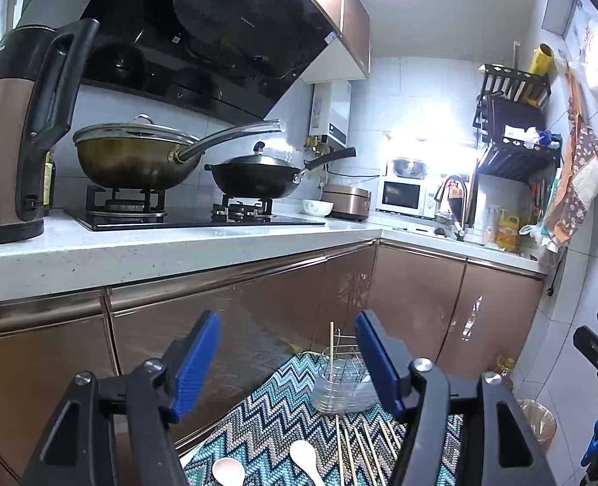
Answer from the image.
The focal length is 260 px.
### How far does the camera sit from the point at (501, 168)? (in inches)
About 45.0 in.

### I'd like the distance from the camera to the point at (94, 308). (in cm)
About 21.1 cm.

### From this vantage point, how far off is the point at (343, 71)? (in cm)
About 121.6 cm.

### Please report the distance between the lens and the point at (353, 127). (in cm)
About 181.0 cm.

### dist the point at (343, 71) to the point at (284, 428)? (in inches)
About 62.0 in.

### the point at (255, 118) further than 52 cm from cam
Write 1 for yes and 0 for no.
1

